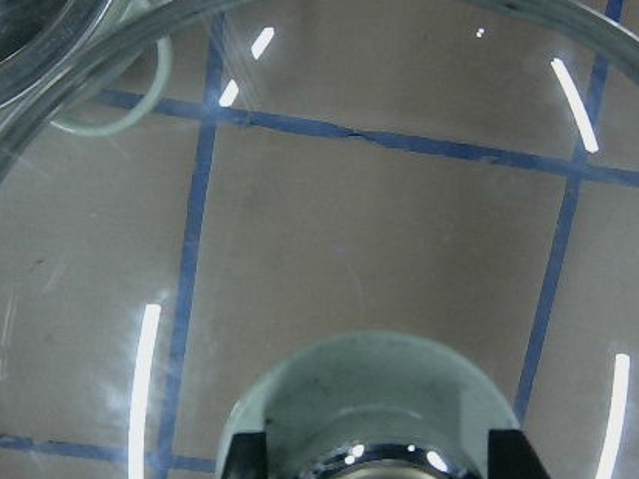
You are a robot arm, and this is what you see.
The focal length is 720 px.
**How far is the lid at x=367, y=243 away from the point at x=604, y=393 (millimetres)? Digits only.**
200

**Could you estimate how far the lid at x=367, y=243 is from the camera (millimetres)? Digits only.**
465

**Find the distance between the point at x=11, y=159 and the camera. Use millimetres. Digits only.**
180

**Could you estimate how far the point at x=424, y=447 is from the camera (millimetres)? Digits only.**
137

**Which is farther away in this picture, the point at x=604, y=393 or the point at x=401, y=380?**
point at x=604, y=393

